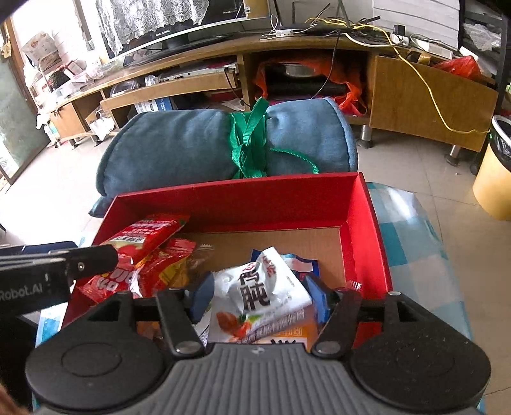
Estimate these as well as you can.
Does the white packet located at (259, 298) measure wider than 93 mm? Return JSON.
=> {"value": false}
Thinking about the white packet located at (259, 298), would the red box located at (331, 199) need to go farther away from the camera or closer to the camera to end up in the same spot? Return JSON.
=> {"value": "closer"}
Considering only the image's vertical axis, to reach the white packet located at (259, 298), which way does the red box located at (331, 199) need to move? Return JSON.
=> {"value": "down"}
